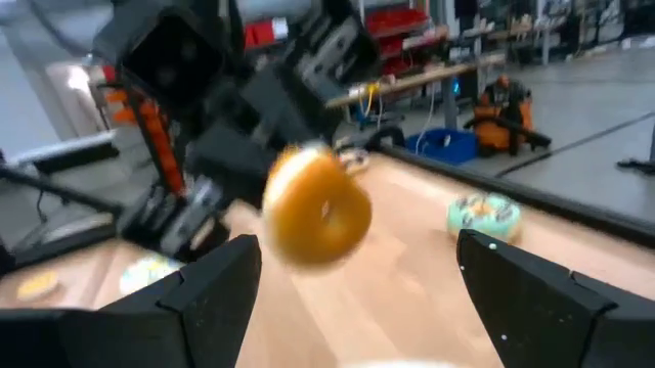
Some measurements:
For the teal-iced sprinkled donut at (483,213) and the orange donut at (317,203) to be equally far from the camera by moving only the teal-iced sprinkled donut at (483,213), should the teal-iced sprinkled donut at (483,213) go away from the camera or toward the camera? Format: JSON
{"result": "toward the camera"}
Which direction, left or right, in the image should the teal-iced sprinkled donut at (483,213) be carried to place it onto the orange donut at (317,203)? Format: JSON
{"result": "left"}
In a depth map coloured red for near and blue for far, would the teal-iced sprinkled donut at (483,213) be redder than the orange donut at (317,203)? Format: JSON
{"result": "no"}
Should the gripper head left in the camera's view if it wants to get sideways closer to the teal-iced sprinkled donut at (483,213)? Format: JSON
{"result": "no"}
